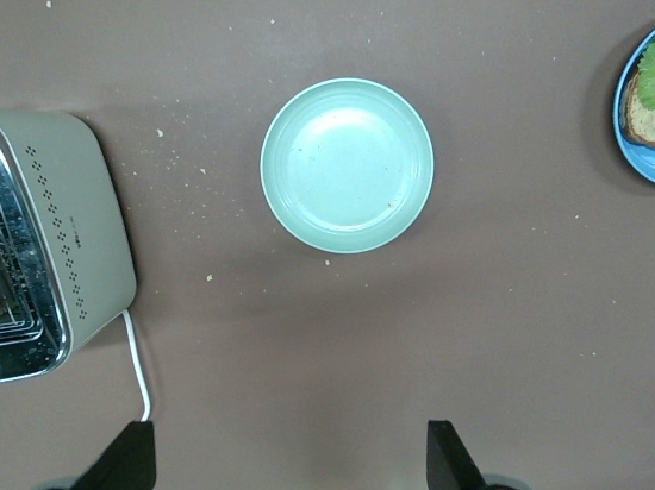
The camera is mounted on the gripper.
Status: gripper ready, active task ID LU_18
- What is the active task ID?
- LU_18
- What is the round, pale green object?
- An empty plate
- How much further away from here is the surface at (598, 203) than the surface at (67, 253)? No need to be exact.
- 140 mm.
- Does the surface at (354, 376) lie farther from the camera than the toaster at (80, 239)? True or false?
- True.
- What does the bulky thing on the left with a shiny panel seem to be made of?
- It seems to be made of plastic and shiny metal.
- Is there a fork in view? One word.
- No
